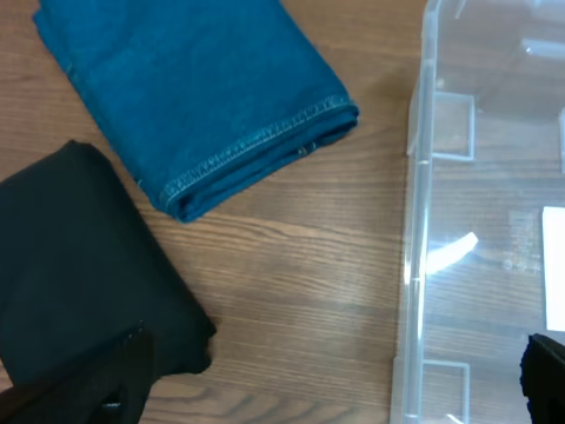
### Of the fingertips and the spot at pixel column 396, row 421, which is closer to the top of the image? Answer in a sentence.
The fingertips are closer to the top edge than the spot at pixel column 396, row 421.

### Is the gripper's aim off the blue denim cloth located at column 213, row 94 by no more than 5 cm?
No.

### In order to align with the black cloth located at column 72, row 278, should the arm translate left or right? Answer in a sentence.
I'd say left.

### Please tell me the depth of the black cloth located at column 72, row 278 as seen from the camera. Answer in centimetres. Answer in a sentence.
Its depth is about 32 cm.

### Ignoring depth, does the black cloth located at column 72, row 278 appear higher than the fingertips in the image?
Yes.

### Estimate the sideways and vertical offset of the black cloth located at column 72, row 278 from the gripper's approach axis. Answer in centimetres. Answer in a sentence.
It's 22 cm left and 12 cm down.

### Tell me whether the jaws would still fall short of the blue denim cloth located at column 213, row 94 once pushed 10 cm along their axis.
Yes.

